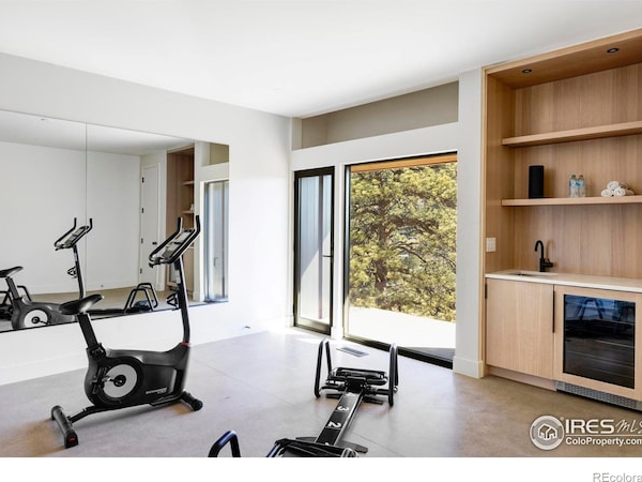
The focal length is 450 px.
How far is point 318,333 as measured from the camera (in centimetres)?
552

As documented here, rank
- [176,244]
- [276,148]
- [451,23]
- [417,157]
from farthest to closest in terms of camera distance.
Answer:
[276,148] → [417,157] → [176,244] → [451,23]

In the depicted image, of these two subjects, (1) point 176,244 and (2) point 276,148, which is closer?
(1) point 176,244

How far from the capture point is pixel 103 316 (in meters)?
4.31

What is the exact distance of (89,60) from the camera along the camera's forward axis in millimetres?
3745

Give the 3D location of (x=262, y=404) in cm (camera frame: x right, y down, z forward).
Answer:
(-43, 120, 330)

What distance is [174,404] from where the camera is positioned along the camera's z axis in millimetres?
3319

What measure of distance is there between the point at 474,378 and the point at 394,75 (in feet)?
9.15

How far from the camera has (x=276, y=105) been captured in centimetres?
515

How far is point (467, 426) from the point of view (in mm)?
2971

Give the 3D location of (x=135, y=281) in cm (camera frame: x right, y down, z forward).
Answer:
(-188, 41, 453)

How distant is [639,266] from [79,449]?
4181 millimetres

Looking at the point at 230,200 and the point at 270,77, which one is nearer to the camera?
the point at 270,77

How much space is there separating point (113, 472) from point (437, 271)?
15.8 ft

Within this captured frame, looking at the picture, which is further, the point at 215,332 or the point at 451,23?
the point at 215,332

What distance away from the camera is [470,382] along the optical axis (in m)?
3.81

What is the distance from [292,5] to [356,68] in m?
1.20

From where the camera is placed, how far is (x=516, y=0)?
271cm

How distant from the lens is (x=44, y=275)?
3934 millimetres

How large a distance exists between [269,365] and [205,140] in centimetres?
250

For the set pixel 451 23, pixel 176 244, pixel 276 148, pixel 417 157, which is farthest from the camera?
pixel 276 148

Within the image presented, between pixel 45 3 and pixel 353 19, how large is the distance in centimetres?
196

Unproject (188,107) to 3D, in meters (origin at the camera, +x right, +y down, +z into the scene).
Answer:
(-1.40, -1.41, 4.76)
